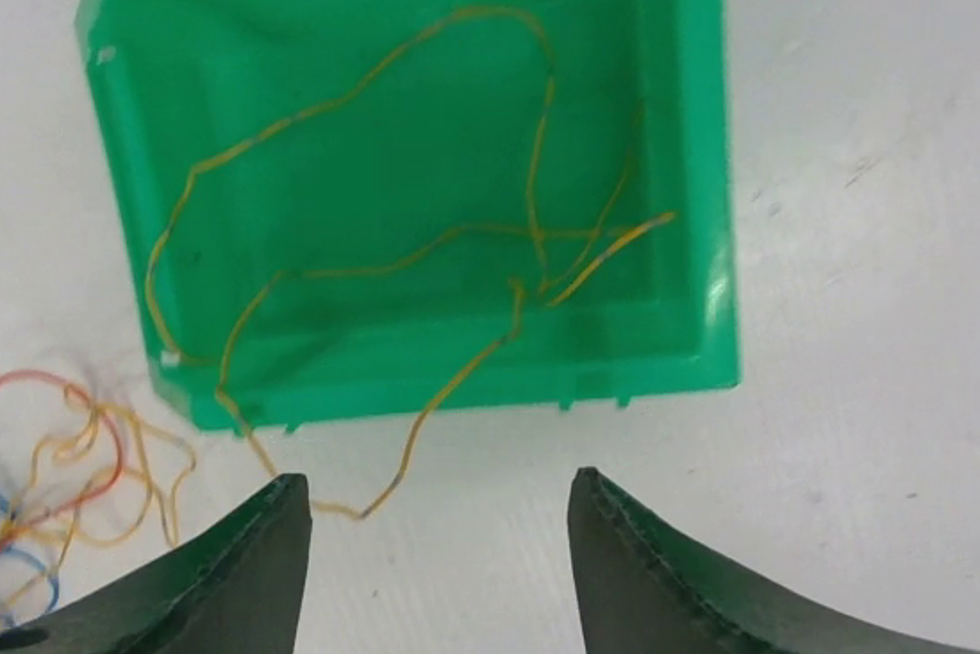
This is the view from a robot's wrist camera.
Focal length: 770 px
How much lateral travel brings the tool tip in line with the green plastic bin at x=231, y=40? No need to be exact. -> 7 cm to the left
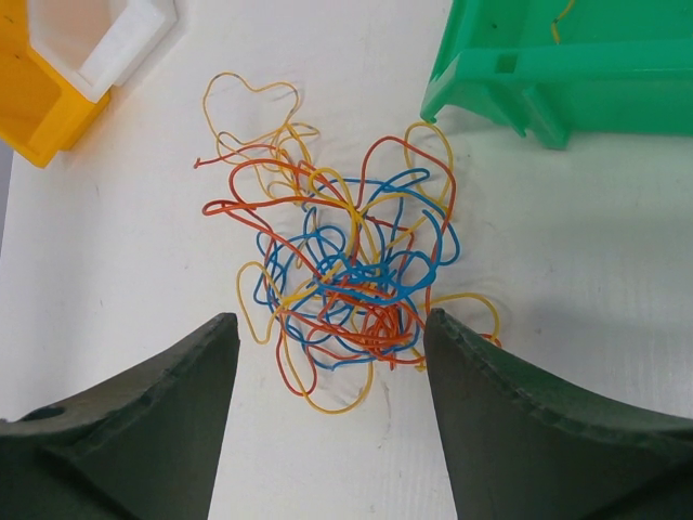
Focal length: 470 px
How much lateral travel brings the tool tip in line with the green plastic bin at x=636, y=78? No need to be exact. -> 9 cm to the right
